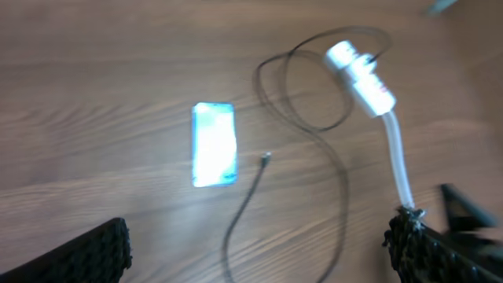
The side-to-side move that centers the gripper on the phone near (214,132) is 7.3 cm left.
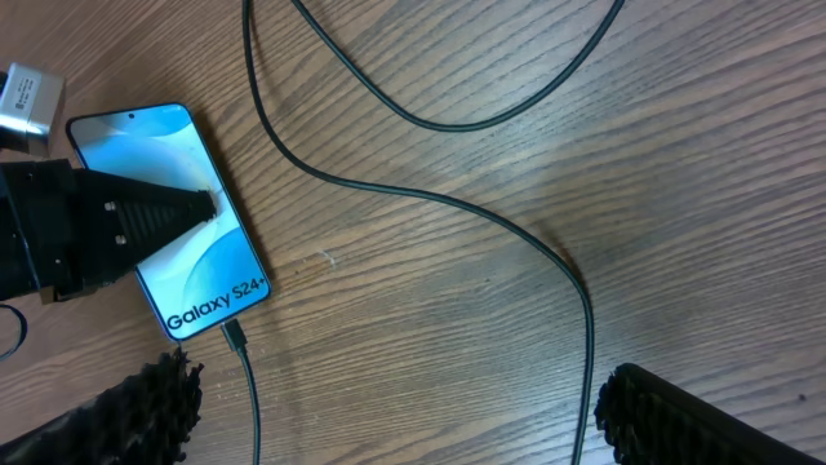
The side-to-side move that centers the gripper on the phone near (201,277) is 15.0 cm left.
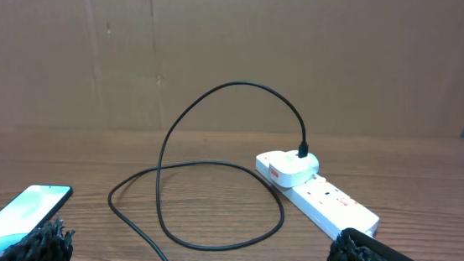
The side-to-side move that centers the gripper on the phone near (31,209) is 24.9 cm left.
